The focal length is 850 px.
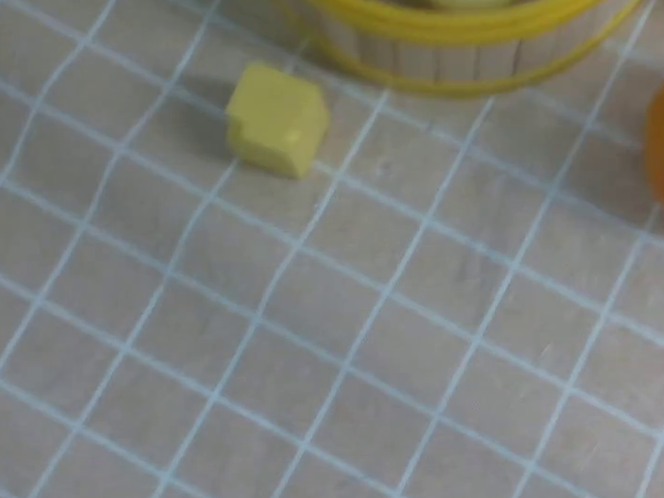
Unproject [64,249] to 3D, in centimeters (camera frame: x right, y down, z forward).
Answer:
(-12.6, 0.1, 43.3)

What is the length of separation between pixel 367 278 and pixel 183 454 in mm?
115

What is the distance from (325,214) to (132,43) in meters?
0.13

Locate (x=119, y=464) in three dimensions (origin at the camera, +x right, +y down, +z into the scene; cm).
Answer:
(-9.6, 9.9, 40.6)

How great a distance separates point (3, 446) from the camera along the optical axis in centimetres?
42.1

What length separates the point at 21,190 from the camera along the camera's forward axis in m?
0.44

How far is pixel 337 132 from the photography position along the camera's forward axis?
41.2 cm

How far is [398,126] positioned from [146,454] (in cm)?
19.0

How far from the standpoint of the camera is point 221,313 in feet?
1.34

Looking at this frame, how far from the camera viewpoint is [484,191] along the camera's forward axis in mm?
391

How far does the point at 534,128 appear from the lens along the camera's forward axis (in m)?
0.39

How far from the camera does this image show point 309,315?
0.40 metres

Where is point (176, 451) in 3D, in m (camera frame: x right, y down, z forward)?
(-0.070, 0.092, 0.401)

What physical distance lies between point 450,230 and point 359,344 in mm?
67

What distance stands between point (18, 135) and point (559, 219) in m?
0.27

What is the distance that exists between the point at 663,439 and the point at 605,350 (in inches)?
1.80

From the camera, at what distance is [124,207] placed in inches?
16.92

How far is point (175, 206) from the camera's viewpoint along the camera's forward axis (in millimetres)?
424
